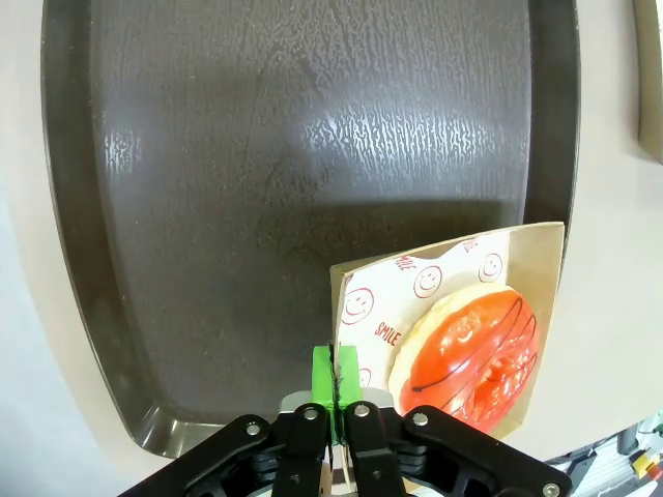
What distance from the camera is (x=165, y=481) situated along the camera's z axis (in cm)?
7.0

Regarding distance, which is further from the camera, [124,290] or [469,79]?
[124,290]

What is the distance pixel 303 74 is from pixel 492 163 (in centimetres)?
11.5

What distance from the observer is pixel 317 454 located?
0.083 meters

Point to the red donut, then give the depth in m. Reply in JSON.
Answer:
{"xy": [472, 351], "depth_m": 0.159}

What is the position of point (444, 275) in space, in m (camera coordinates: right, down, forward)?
(0.051, 0.010, 0.162)

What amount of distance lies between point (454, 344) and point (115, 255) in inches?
7.63

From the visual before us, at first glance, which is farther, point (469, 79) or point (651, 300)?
point (651, 300)

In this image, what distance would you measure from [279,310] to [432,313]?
9.7 cm

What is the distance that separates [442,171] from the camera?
0.643ft

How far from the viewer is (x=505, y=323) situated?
0.164 metres

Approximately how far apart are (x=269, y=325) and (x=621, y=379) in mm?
341

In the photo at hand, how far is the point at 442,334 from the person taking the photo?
154 millimetres

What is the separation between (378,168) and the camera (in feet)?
0.636

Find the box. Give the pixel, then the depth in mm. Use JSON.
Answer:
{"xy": [527, 260], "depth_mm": 175}

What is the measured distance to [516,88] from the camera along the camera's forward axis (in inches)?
7.11

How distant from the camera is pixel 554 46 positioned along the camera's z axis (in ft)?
0.527

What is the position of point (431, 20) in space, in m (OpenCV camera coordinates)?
(0.053, -0.123, 0.167)

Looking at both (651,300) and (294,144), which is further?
(651,300)
